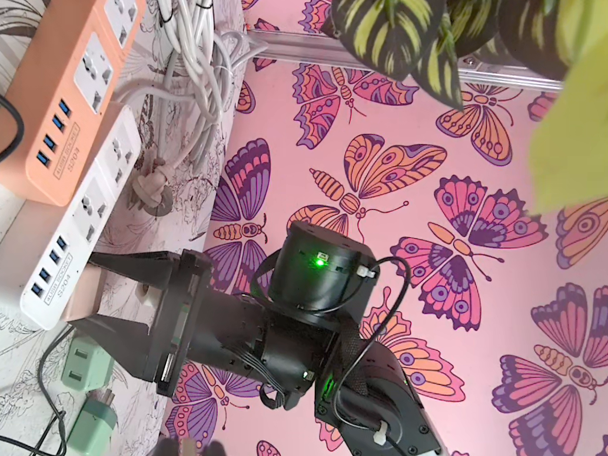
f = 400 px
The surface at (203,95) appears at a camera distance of 43.7 cm.
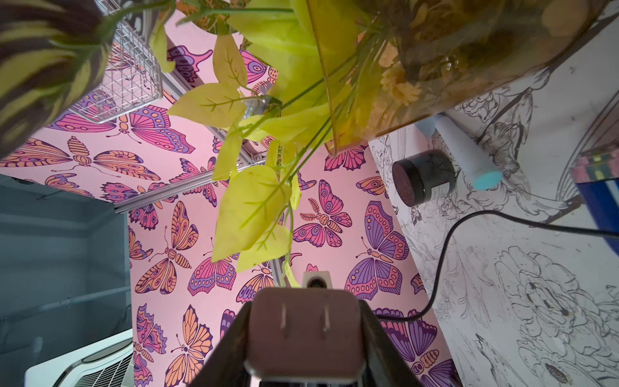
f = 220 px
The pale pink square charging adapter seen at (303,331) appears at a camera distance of 7.3 cm.
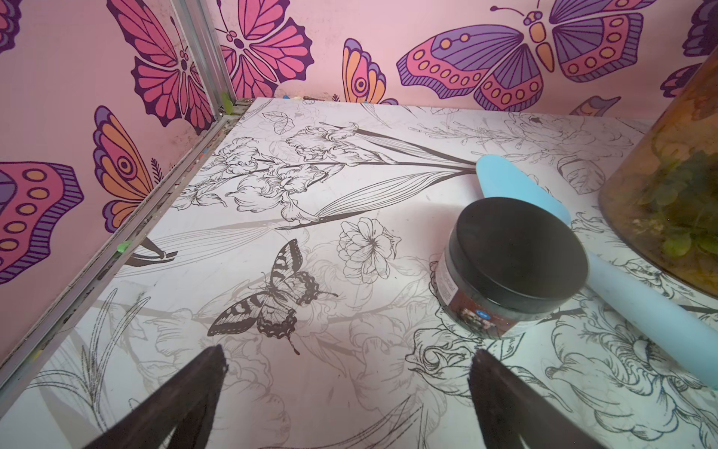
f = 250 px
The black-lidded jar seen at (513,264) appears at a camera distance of 13.5 cm.
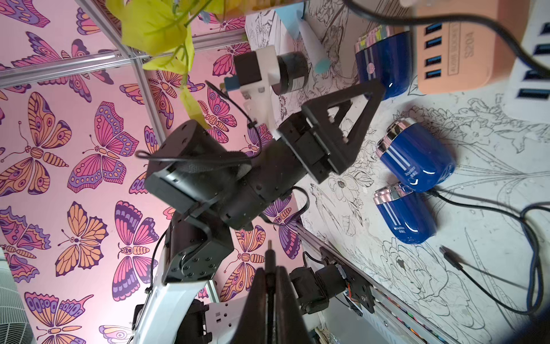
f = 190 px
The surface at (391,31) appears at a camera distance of 18.5 cm.
